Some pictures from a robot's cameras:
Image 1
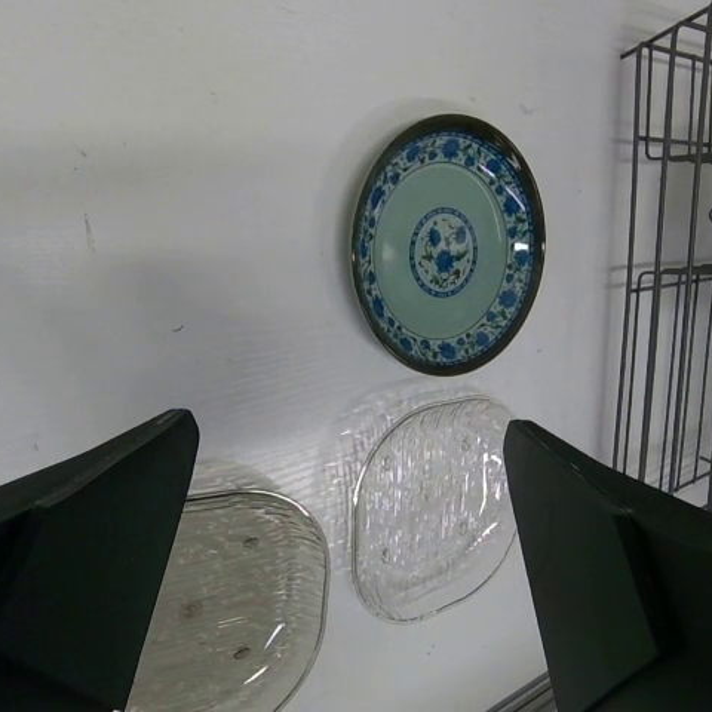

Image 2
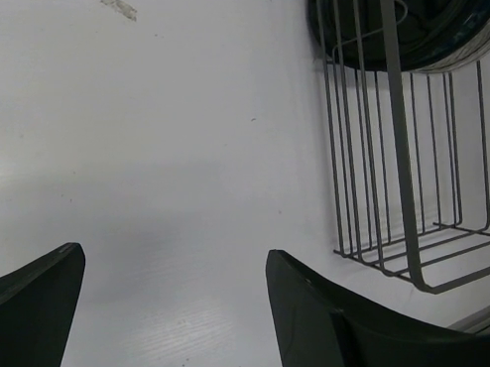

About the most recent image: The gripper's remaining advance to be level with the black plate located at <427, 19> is 250 mm.
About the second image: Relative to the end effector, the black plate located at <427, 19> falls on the right.
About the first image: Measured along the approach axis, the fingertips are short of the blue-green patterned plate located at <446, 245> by 199 mm.
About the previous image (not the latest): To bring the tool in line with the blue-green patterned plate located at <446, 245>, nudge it right.
